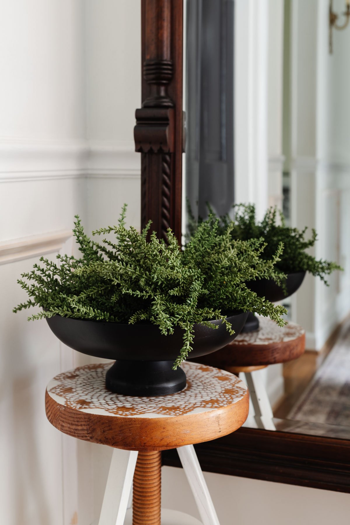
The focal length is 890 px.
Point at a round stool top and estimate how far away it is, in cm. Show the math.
Location: (149, 414)
Opposite edges: (47, 409), (247, 409)
Size in the image = 247 - 47 = 200 px
Physical size ≈ 31.0 cm
Depth = focal length × physical size / size in the image = 890 × 31.0 / 200 = 137.9 cm
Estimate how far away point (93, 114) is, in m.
1.869
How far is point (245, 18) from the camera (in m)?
1.784
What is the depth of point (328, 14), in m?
1.685
